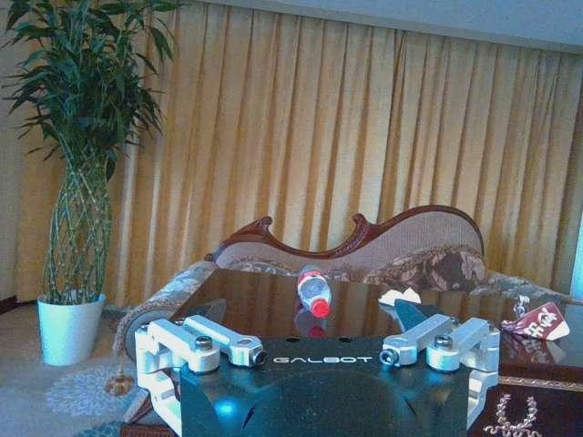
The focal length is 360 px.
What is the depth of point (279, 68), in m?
2.63
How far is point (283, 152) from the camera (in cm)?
267.5
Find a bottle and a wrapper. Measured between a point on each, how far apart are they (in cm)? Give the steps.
Bottle: pixel (315, 289), depth ~ 70.9 cm
Wrapper: pixel (537, 323), depth ~ 70.2 cm
Offset across the image ~ 44.3 cm
Depth offset = 70.9 - 70.2 = 0.7 cm
Total distance = sqrt(offset across the image**2 + depth offset**2) = sqrt(44.3**2 + 0.7**2) = 44.3 cm
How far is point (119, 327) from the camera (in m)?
1.24
